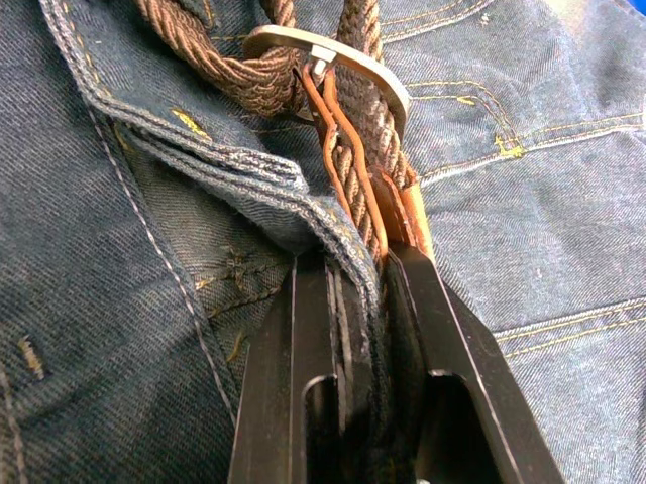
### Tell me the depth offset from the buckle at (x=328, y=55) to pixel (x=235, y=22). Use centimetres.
4.1 cm

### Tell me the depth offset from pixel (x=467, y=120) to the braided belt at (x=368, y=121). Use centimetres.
-7.8 cm

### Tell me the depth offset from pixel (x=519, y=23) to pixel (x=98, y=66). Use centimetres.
-14.0 cm

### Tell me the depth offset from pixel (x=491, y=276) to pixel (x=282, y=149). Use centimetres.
-3.0 cm

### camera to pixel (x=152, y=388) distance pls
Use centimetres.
8.6 cm

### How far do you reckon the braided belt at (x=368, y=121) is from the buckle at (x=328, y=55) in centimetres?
1.8 cm

